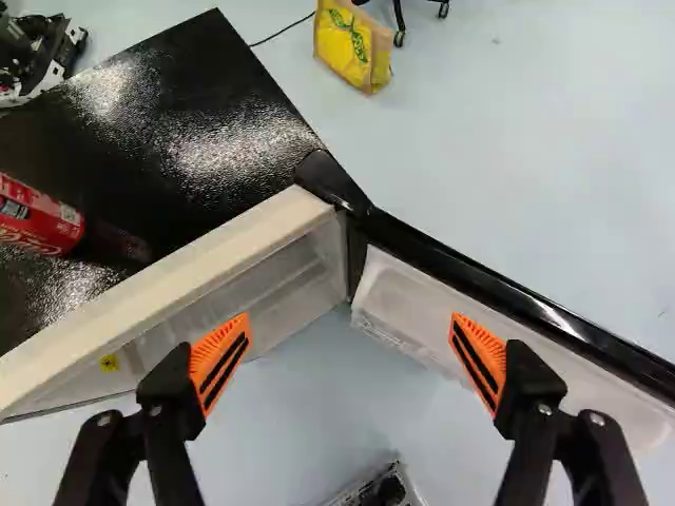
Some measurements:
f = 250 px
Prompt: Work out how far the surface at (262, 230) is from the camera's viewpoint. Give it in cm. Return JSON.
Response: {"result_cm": 27.4}

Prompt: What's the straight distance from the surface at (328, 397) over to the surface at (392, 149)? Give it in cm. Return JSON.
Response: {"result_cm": 115.7}

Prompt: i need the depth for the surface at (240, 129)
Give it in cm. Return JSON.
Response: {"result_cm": 31.3}

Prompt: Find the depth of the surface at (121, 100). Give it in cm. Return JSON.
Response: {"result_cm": 33.0}

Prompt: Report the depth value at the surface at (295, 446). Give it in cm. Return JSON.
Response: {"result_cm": 89.1}

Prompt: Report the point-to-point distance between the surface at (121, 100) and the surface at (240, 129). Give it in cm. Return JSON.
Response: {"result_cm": 17.9}

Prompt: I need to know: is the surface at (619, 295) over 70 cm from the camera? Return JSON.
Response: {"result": true}

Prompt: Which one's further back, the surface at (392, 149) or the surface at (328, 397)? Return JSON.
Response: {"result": "surface at (392, 149)"}

